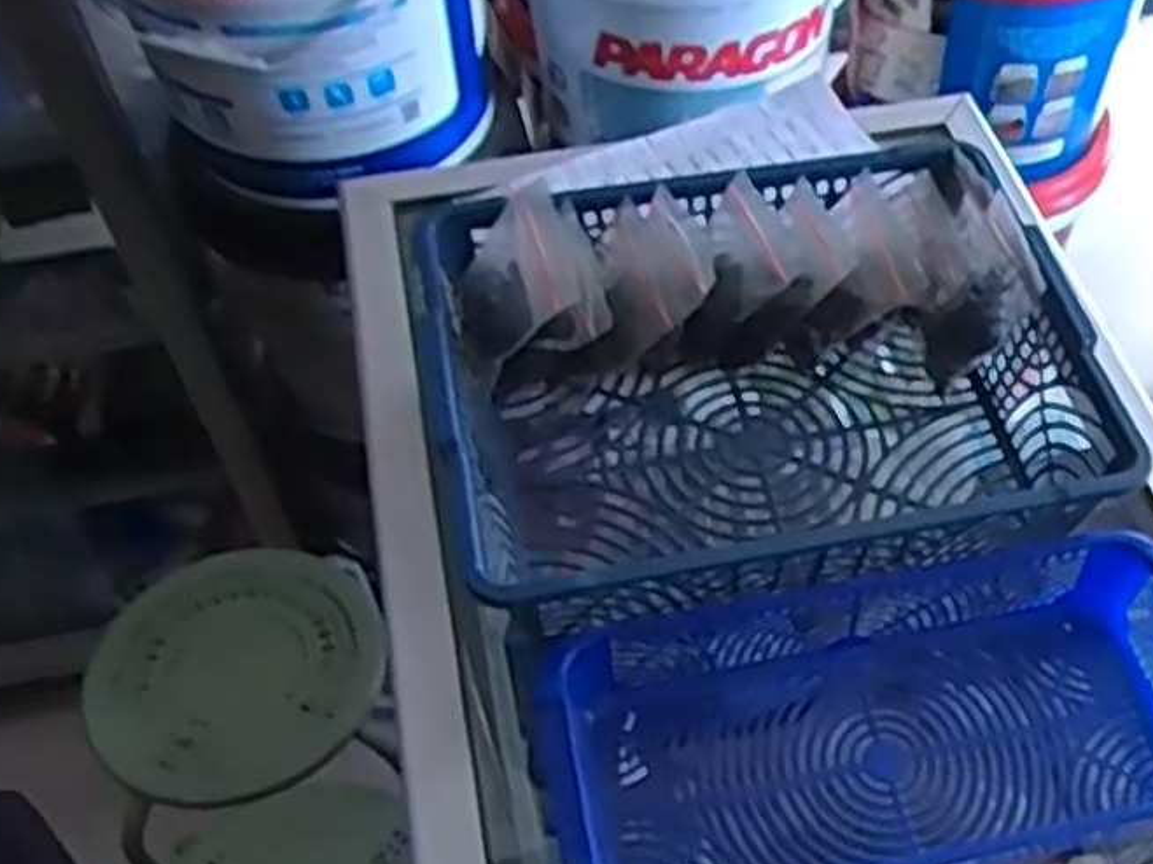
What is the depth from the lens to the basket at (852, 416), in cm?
58.1
